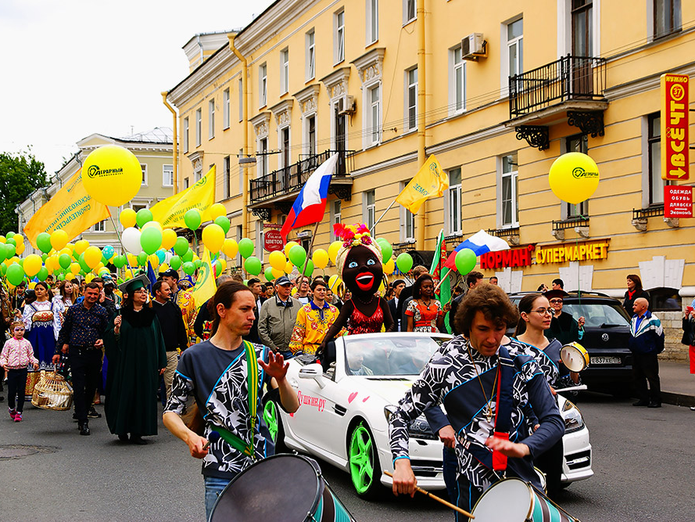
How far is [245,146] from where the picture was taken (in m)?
41.2

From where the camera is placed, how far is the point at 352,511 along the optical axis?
6.99 meters

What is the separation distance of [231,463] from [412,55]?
24.5 m

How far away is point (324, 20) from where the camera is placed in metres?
33.4

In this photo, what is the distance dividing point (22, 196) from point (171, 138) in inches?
614

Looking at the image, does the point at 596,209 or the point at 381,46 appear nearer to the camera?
the point at 596,209

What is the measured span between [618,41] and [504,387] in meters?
17.2

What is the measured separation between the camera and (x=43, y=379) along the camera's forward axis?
11921mm

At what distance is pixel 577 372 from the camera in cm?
646

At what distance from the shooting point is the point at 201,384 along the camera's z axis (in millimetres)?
4190

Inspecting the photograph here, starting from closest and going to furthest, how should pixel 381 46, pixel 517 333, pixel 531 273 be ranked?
1. pixel 517 333
2. pixel 531 273
3. pixel 381 46

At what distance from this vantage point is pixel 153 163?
69267mm

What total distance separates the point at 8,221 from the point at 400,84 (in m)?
57.3

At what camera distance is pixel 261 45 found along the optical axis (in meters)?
39.8

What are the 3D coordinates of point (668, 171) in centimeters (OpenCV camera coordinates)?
(586, -163, 1699)

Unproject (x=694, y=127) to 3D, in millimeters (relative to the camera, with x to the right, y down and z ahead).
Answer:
(6554, -2510, 17531)

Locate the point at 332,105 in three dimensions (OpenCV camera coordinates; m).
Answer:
(-0.53, -5.52, 33.04)

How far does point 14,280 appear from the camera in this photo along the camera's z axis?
21026mm

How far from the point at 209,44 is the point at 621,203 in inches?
1416

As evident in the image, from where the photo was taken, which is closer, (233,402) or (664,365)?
(233,402)

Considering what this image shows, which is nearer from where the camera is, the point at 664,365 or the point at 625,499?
the point at 625,499

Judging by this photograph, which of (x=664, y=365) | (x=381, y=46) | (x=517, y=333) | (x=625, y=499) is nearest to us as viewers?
(x=517, y=333)

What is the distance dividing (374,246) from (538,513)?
7.12 meters
